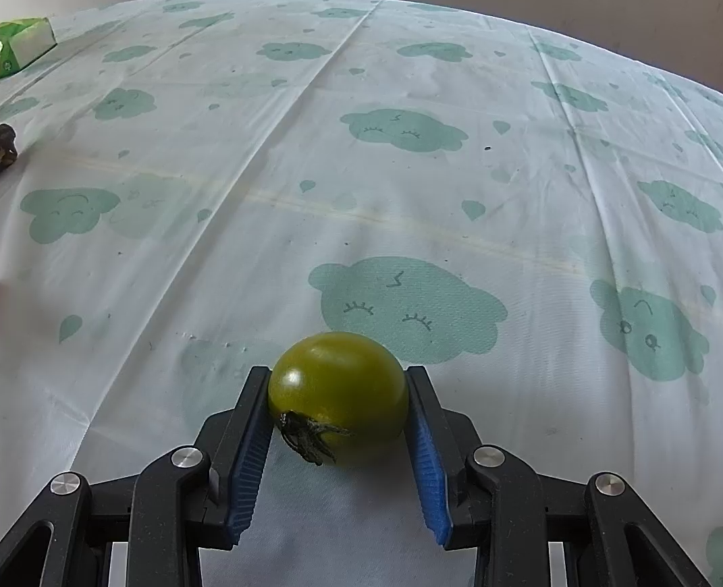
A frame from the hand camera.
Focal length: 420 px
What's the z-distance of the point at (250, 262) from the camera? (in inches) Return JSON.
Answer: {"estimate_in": 6.4}
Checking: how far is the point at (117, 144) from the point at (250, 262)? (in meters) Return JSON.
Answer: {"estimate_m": 0.145}
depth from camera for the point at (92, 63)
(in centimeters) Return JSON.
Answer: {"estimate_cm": 32.1}
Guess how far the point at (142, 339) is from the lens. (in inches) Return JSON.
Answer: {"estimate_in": 5.4}
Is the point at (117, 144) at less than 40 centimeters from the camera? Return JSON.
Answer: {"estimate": true}
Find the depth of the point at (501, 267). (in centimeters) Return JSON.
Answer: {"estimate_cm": 16.5}
